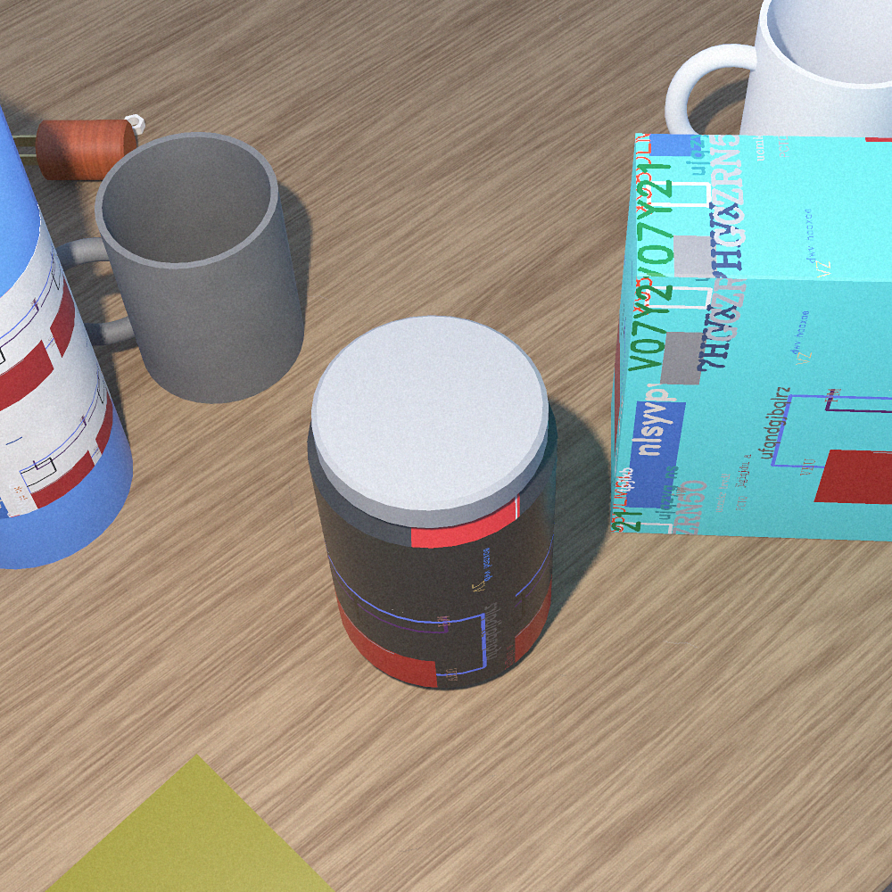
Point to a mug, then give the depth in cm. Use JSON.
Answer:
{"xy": [210, 303], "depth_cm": 62.0}

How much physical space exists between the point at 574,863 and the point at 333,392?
0.195 m

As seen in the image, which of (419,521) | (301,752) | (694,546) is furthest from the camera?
(694,546)

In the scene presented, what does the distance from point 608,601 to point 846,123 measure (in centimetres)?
22.7

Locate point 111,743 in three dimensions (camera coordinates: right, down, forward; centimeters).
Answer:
(-12.9, 11.5, 59.0)

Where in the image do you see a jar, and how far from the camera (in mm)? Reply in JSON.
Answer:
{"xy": [436, 497], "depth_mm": 488}

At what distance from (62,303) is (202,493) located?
12.5cm

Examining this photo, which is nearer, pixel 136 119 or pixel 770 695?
pixel 770 695

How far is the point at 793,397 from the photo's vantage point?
0.546 metres

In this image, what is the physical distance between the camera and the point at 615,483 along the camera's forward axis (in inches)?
23.67

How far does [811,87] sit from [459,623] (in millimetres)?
275

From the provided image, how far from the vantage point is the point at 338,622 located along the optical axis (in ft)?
2.018

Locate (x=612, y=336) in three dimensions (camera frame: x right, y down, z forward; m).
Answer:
(0.075, -0.049, 0.689)

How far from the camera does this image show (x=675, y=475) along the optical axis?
0.594 metres

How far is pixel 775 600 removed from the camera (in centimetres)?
61.3

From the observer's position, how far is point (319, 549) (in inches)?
24.96

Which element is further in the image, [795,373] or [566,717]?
[566,717]

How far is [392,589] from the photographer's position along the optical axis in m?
0.530

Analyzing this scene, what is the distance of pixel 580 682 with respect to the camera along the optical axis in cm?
59.6
